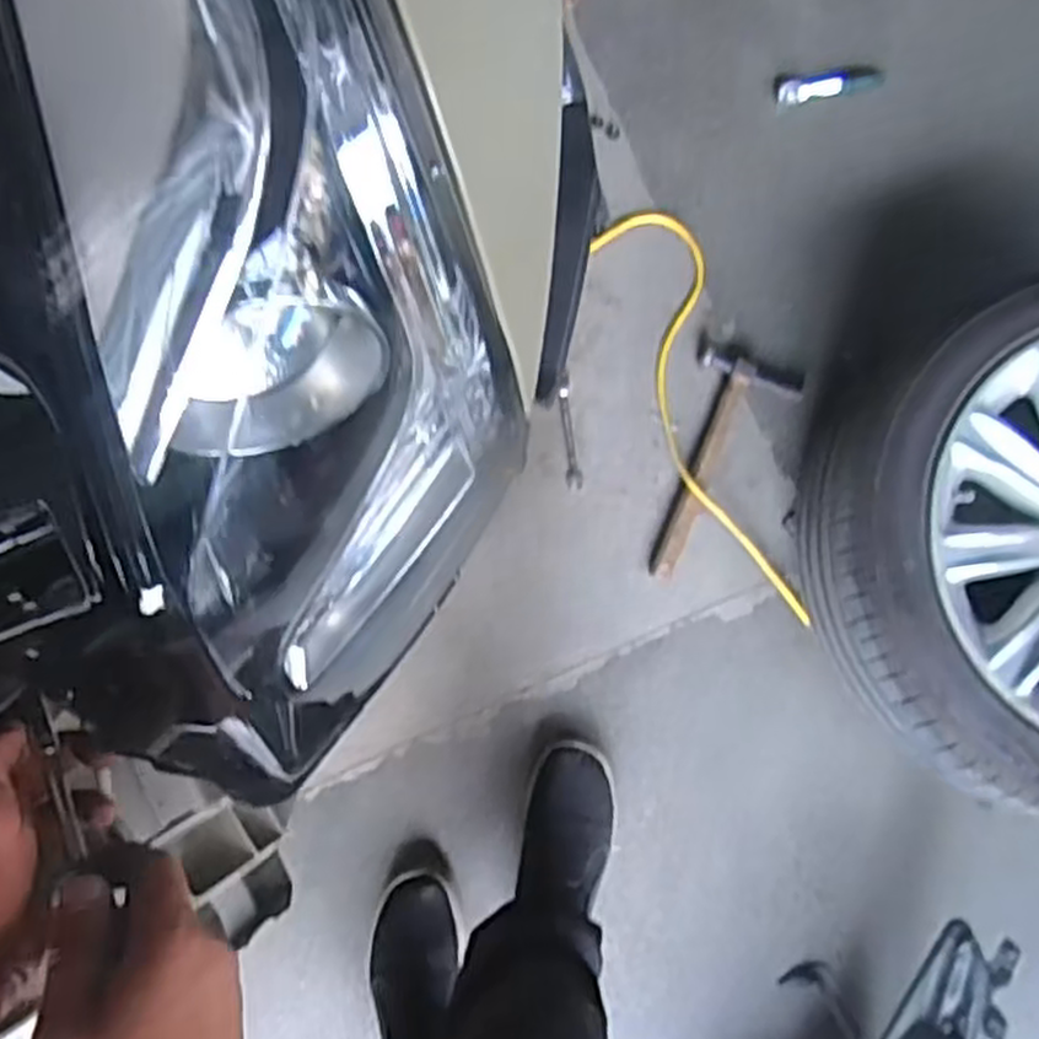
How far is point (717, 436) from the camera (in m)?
1.159
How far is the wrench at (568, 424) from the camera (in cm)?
117.8
